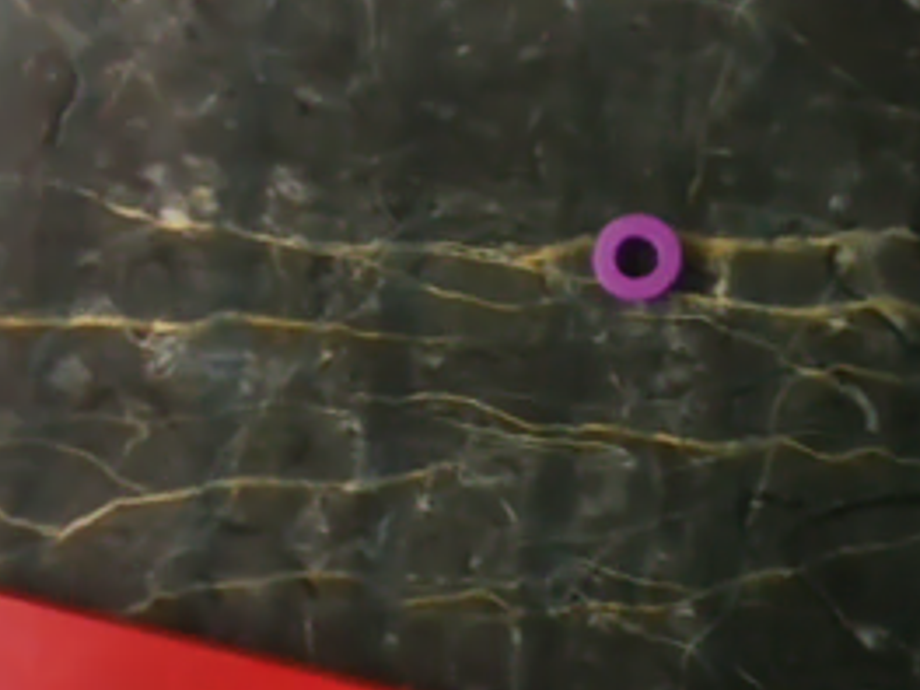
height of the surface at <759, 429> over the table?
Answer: 0 mm
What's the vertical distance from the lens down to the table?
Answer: 357 mm
